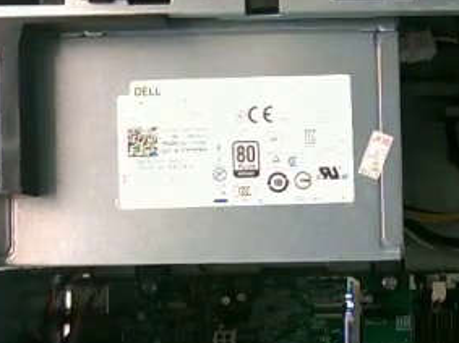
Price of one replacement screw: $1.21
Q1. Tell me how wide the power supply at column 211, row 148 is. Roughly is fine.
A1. 3 inches.

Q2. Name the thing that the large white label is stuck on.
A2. The grey metal power supply

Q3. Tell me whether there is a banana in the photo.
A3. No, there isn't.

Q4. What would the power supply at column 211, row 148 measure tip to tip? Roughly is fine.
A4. 5 inches.

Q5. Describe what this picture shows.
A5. A grey metal Dell power supply with a white label sits inside a computer case, with a green circuit board below it and some cables at the right.

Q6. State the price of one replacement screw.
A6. $1.21

